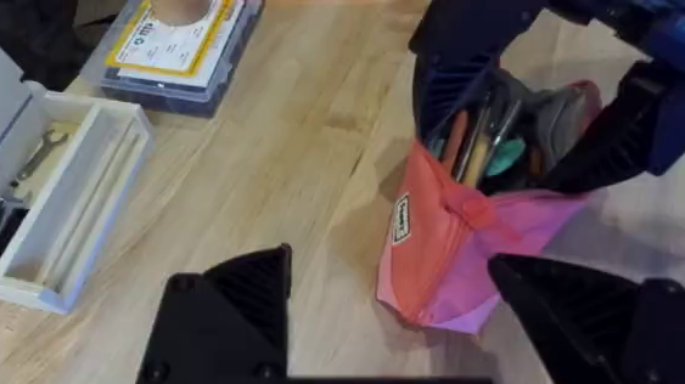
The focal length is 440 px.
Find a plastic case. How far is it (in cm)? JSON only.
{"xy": [153, 91], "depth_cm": 41.7}
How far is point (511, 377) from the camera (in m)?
0.31
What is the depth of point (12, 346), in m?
0.34
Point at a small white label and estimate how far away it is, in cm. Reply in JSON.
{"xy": [402, 230], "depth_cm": 31.9}
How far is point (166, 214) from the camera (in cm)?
38.4
